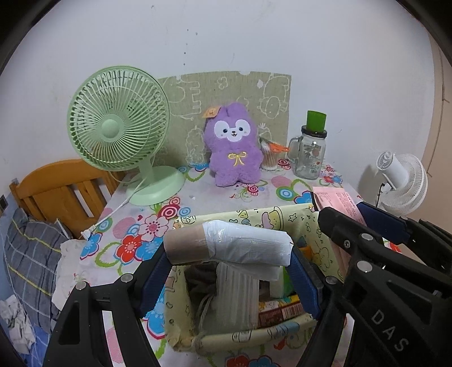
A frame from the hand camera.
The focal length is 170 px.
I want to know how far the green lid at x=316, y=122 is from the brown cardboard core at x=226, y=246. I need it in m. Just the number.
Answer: 0.407
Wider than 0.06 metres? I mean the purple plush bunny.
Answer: yes
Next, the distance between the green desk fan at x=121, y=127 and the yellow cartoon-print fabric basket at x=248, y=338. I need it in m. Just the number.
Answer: 0.336
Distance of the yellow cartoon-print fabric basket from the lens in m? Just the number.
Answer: 0.105
